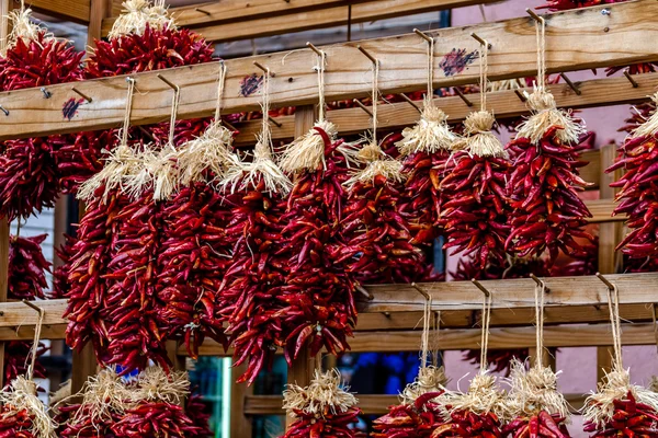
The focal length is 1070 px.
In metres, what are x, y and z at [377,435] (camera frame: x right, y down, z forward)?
(0.14, 0.63, 3.14)

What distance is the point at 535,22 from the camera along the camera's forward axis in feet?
10.2

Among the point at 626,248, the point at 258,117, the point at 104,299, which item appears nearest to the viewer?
the point at 626,248

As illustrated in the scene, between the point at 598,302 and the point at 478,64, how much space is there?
2.54 ft

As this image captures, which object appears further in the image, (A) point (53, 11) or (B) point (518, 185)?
(A) point (53, 11)

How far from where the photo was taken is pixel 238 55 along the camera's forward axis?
794 centimetres

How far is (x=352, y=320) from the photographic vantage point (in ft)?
10.7

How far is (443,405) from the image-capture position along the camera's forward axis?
3.04 metres

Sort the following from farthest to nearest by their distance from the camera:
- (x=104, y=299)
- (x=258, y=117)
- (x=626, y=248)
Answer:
(x=258, y=117) > (x=104, y=299) > (x=626, y=248)

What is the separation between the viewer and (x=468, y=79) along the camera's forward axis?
318 cm

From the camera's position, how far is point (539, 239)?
3021 mm

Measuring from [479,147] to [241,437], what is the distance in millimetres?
2878

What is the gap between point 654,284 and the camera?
2.93 metres

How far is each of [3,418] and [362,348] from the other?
164 cm

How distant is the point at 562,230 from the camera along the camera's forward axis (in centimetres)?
301

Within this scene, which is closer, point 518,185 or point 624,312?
point 518,185

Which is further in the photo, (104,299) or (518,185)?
(104,299)

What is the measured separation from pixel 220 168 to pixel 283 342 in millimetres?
621

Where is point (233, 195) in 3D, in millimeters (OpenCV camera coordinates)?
(-306, -75, 3420)

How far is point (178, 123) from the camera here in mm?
3871

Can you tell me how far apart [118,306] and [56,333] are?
0.90 meters

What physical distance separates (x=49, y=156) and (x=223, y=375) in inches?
189

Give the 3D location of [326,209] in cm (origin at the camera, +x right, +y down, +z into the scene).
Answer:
(-1, -3, 326)
